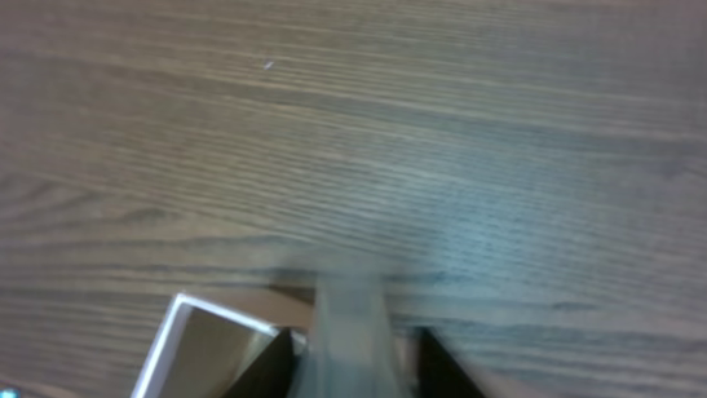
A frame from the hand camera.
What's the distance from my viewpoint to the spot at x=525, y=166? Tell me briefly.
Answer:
Around 24.5cm.
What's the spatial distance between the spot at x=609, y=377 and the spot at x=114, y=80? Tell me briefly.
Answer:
Around 35.4cm.
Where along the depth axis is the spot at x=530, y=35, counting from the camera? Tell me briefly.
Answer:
Looks like 26.1cm.
